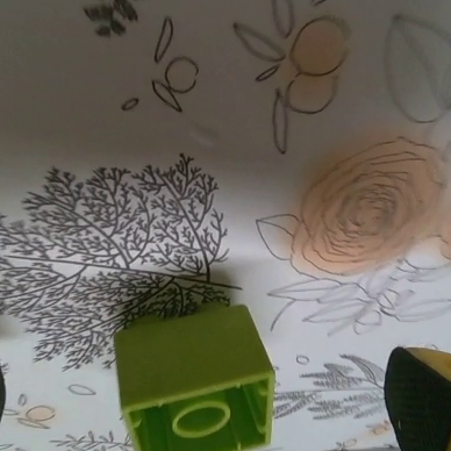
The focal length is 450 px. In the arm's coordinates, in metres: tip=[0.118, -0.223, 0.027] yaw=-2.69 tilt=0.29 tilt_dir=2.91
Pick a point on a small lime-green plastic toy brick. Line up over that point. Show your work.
Small lime-green plastic toy brick: pixel (195, 379)
Going straight down, the gripper lands at: (192, 371)
Error right in the image ≈ 0.000 m
Error up in the image ≈ 0.002 m
Image right, in the arm's axes = (cos(yaw), sin(yaw)) = (cos(-2.69), sin(-2.69)) = (-0.900, -0.436)
Image up, in the arm's axes = (-sin(yaw), cos(yaw)) = (0.436, -0.900)
Move = error right * image right + error up * image up = 0.000 * (-0.900, -0.436) + 0.002 * (0.436, -0.900) = (0.001, -0.002) m
New position = tip + move = (0.118, -0.223) + (0.001, -0.002) = (0.119, -0.225) m
Length of the move = sqrt(0.001^2 + (-0.002)^2) = 0.002 m
Already lined up (within 0.02 m)? 0.002 < 0.02, so yes
